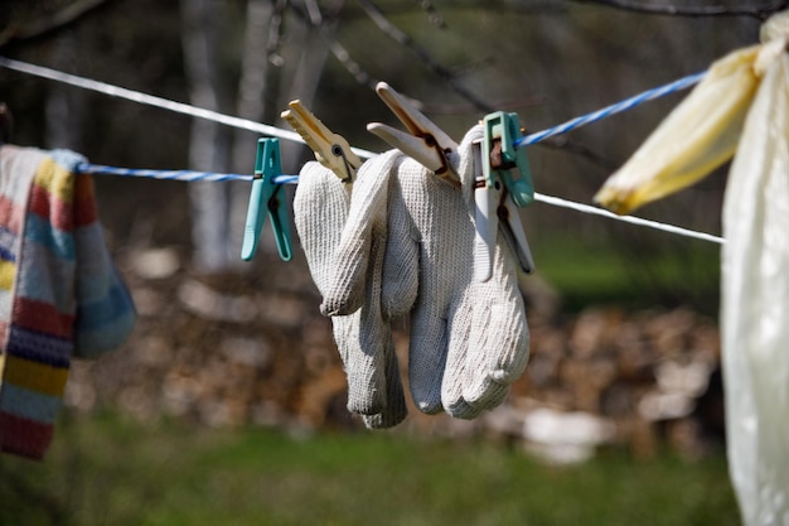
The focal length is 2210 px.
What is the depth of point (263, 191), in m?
1.379
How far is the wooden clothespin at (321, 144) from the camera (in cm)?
131.2
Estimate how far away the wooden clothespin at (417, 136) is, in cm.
127.3
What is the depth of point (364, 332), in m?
1.322
